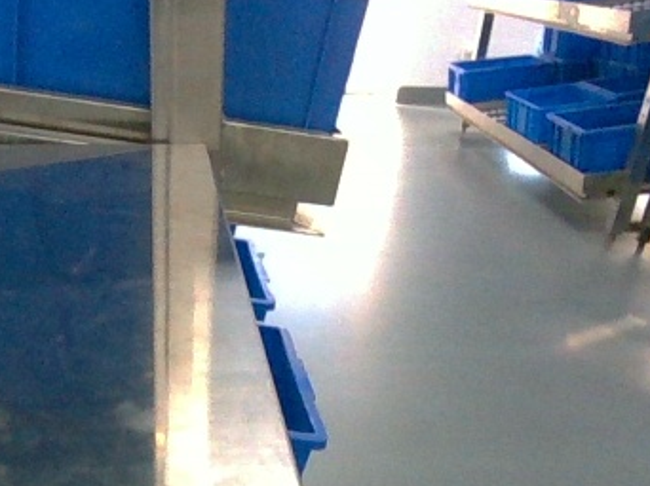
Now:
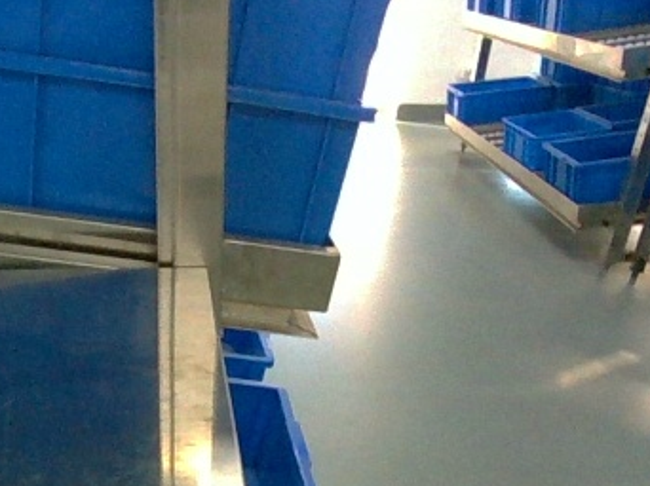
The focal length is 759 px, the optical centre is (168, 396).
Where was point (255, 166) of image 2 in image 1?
[257, 41]
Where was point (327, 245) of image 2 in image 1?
[334, 133]
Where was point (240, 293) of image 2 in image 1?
[240, 183]
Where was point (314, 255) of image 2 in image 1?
[320, 140]
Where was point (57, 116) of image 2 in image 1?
out of view
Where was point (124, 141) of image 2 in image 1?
[115, 11]
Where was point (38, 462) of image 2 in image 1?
[12, 282]
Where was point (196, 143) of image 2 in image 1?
out of view
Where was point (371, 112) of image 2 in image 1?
out of view
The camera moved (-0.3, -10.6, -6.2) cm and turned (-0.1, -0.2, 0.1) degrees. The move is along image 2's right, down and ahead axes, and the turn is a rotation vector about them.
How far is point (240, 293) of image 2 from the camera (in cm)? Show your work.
In image 1: (240, 183)
Lens distortion: small
With the camera's turn undone = (240, 183) rotated by (0.1, 0.2, -0.1) degrees = (242, 181)
Disparity in y = 181 - 293 = -112 px
Pixels from centre = 181 - 396 = -215 px
Depth = (focal length * move down - pixels from centre * move ahead) / disparity = (759 * (-10.6) - (-215) * (-6.2)) / (-112) = (-8045.4 - 1333) / (-112) = -9378.4 / (-112) = 83.7 cm
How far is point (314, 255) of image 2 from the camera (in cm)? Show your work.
In image 1: (320, 140)
Lens distortion: small
With the camera's turn undone = (320, 140) rotated by (0.1, 0.2, -0.1) degrees = (322, 138)
Disparity in y = 138 - 255 = -117 px
Pixels from centre = 138 - 396 = -258 px
Depth = (focal length * move down - pixels from centre * move ahead) / disparity = (759 * (-10.6) - (-258) * (-6.2)) / (-117) = (-8045.4 - 1599.6) / (-117) = -9645 / (-117) = 82.4 cm
